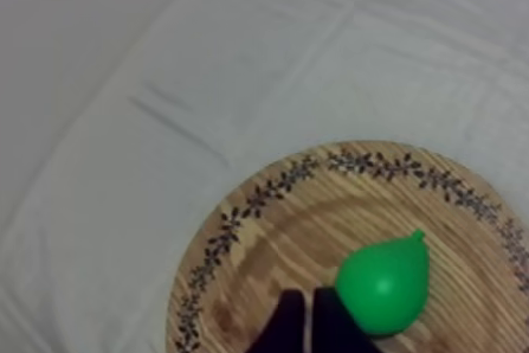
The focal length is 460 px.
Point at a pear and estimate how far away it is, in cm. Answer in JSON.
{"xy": [384, 287], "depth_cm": 32.6}
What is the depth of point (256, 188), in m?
0.43
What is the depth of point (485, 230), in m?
0.36
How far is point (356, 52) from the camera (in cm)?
46.1
